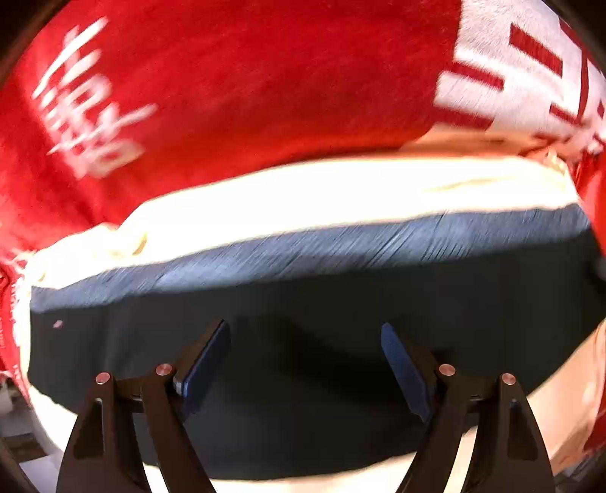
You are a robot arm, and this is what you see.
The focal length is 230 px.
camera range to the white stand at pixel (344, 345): No white stand visible
the dark pants at pixel (303, 303) z-depth: 151 mm
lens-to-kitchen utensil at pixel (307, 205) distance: No kitchen utensil visible
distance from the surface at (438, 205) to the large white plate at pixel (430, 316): Large white plate not visible
